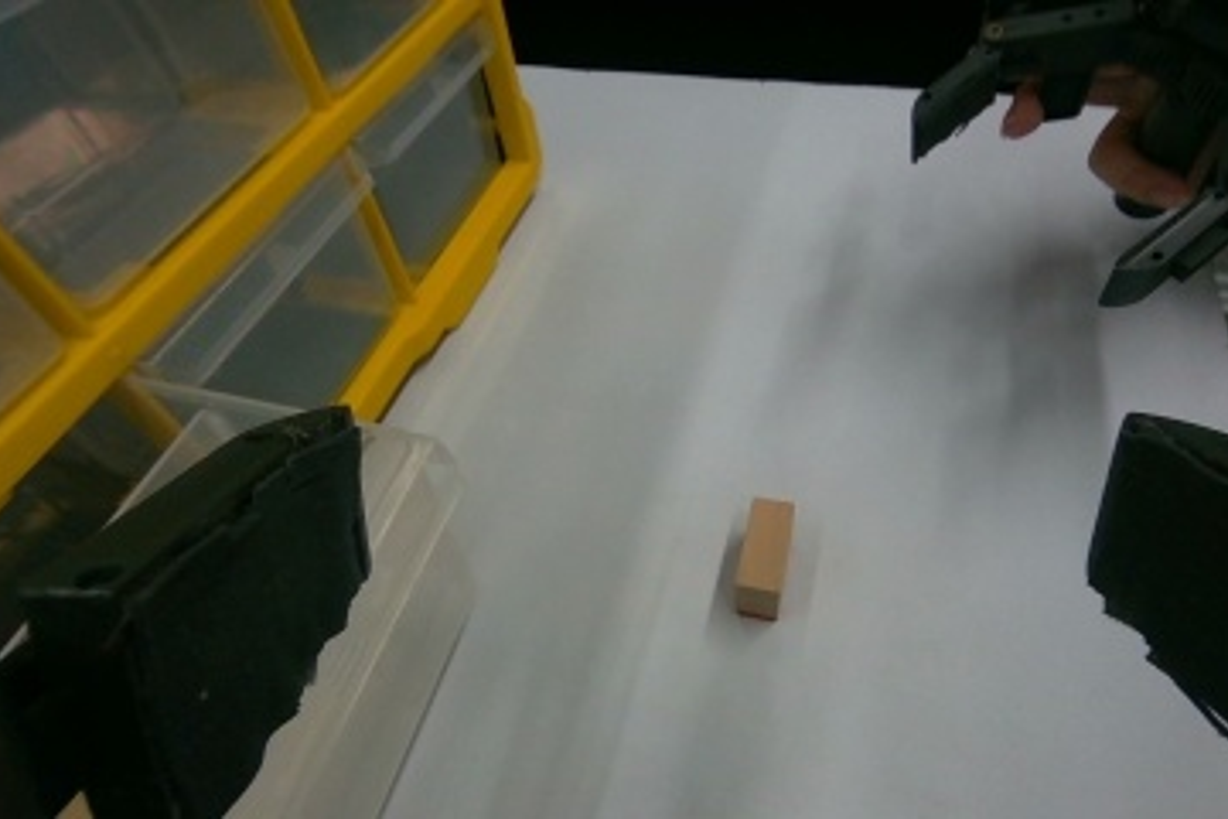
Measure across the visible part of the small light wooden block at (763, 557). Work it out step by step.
Real size ≈ 4.1 cm
Edge pixels: (752, 617), (775, 500)
Size in pixels = √((775 - 752)² + (617 - 500)²) = 119 px
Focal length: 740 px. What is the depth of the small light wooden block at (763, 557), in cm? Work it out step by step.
Distance from the camera = focal length × real size / size in pixels = 740 × 4.1 / 119 = 25.5 cm
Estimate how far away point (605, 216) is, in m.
0.415
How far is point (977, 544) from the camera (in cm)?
27.4
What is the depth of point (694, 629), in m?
0.260
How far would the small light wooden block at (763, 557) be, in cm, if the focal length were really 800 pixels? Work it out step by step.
Distance from the camera = focal length × real size / size in pixels = 800 × 4.1 / 119 = 27.6 cm
